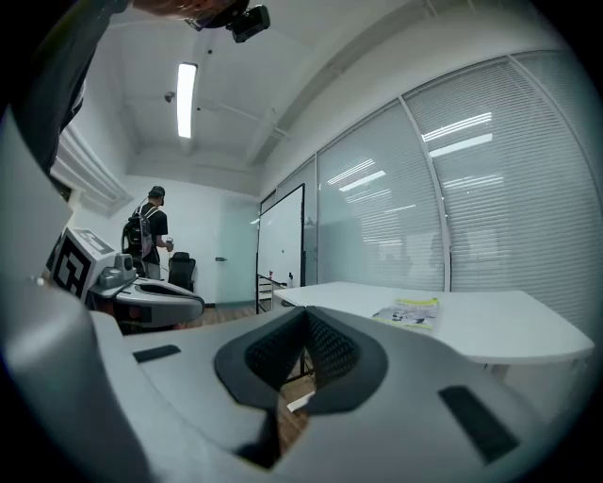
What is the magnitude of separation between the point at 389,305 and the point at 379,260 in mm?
496

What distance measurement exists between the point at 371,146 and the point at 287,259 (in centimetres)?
122.0

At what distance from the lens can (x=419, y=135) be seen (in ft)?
2.24

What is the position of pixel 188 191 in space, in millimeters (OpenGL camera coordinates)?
(-2292, 884, -2288)

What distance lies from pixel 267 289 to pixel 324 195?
6.540 ft

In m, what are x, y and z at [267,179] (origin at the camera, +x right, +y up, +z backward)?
(-0.788, 1.193, -2.807)

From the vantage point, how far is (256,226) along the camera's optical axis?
3004mm

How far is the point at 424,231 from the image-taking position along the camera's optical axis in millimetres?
702

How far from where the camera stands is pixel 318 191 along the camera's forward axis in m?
1.51

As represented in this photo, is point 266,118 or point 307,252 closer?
point 307,252

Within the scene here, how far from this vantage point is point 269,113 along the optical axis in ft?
6.00

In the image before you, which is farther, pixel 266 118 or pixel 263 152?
pixel 263 152

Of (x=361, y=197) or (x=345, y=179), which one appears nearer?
(x=361, y=197)

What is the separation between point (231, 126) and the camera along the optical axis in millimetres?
2116

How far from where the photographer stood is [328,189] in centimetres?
140.3

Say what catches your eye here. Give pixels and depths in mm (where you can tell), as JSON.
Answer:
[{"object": "book", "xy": [411, 312], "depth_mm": 366}, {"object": "person", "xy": [161, 223]}]

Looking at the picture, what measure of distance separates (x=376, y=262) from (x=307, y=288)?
1.699 ft

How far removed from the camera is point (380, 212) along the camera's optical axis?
3.125ft
